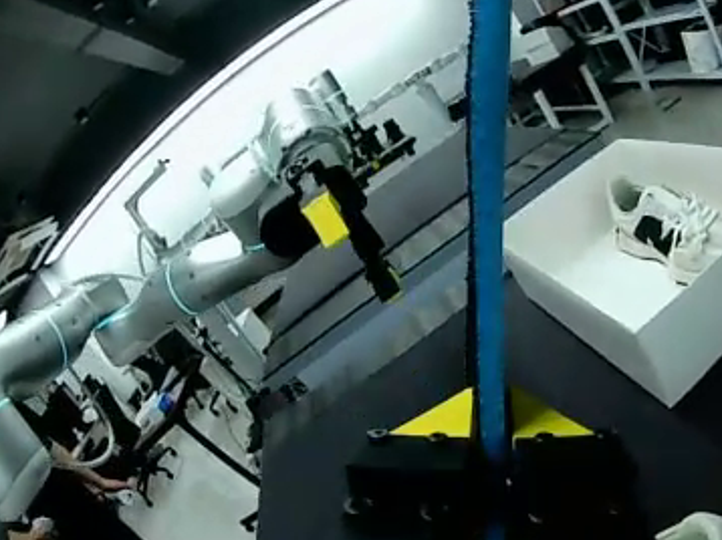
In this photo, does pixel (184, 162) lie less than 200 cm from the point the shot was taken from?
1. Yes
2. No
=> 2
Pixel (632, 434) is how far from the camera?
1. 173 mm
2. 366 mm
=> 2
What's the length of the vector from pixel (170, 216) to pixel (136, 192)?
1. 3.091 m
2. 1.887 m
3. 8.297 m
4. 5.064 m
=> 1
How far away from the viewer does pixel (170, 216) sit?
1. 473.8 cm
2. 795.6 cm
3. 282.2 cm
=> 1
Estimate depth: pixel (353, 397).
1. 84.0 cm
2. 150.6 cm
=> 1
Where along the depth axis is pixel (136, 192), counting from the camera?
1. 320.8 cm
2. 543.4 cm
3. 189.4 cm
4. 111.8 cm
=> 3
